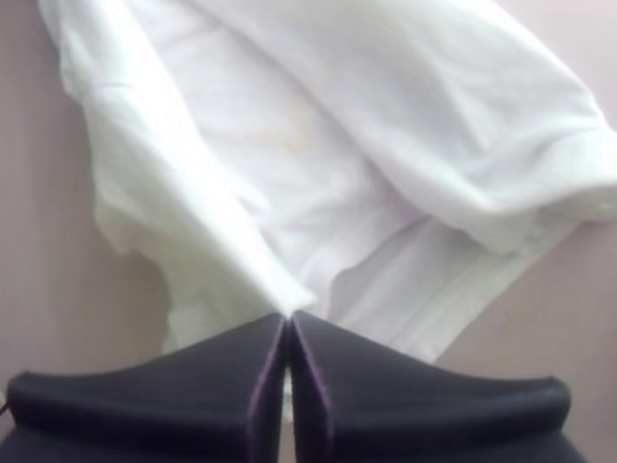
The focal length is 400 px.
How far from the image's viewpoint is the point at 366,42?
0.167 metres

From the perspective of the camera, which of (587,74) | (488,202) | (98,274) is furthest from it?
(98,274)

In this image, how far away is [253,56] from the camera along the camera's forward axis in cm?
20.3

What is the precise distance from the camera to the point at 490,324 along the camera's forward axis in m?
0.187

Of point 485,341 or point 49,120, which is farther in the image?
point 49,120

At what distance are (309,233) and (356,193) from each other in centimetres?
2.9

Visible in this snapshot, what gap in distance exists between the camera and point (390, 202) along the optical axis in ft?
0.614

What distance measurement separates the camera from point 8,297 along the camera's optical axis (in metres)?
0.287

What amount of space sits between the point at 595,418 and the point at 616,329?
2.09 inches

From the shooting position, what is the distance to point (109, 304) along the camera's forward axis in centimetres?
25.0

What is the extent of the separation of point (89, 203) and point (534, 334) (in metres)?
0.295

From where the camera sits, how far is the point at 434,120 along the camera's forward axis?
16.0cm

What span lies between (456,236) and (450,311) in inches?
1.52

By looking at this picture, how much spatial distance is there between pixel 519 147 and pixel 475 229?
41 millimetres

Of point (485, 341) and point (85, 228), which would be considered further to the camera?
point (85, 228)

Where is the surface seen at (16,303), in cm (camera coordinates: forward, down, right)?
(28.3, 6.7, -25.7)

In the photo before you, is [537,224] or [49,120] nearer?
[537,224]

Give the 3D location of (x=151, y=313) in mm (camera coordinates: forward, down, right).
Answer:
(240, 53, -100)

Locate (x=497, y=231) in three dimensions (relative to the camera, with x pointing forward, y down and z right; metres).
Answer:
(0.165, 0.001, 0.084)

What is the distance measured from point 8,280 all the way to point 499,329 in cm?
38.1

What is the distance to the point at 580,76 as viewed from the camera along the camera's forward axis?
0.173 meters

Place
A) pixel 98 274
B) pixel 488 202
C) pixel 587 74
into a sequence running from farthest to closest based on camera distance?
pixel 98 274 > pixel 587 74 > pixel 488 202

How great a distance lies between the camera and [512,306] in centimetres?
18.5
